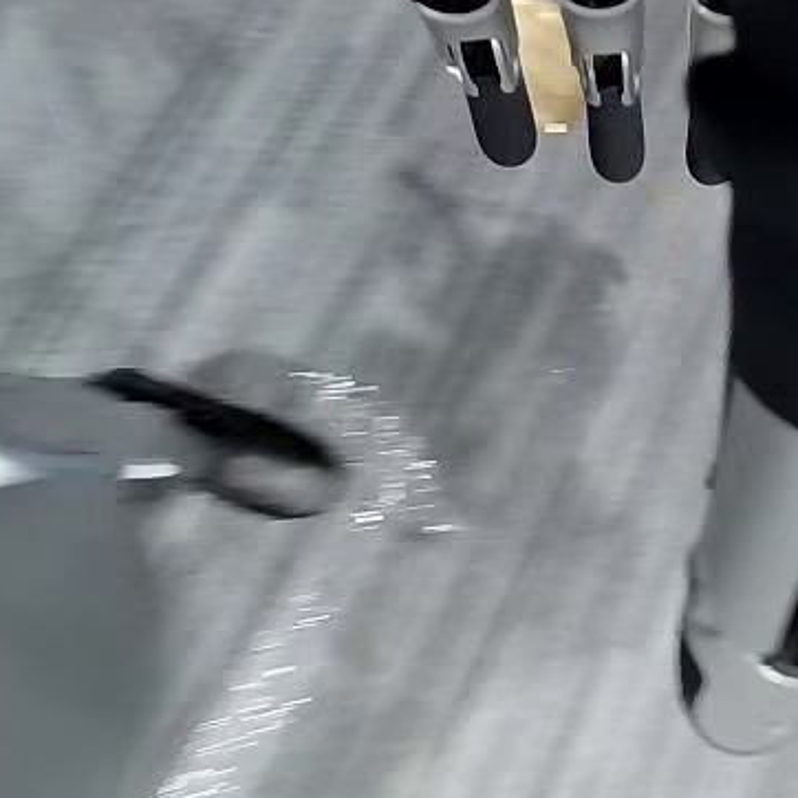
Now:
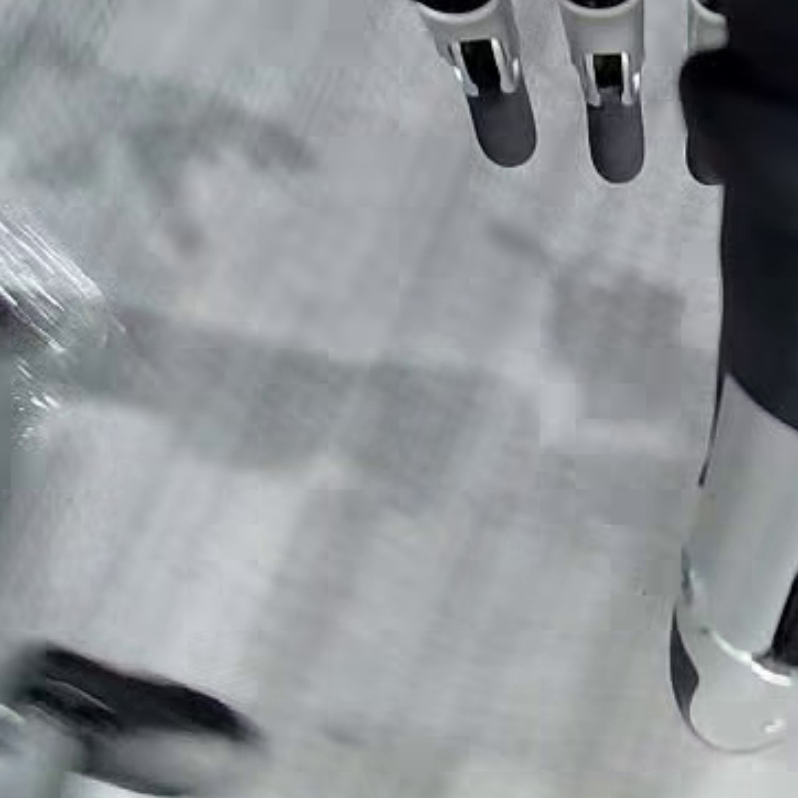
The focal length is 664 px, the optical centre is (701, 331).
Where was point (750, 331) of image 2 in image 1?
on the gripper
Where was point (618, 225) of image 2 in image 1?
hidden
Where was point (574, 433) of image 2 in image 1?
hidden
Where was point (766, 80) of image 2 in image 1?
on the gripper
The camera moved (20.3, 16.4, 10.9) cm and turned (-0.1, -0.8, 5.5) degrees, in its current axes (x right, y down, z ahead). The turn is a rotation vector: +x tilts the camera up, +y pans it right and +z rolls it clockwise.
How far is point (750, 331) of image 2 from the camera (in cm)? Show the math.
Same point in image 1: it moves with the camera, so can't triangulate
Estimated depth ~ 8.3 cm
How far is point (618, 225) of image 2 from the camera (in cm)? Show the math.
Same point in image 1: hidden, so can't triangulate
Estimated depth ~ 59.1 cm
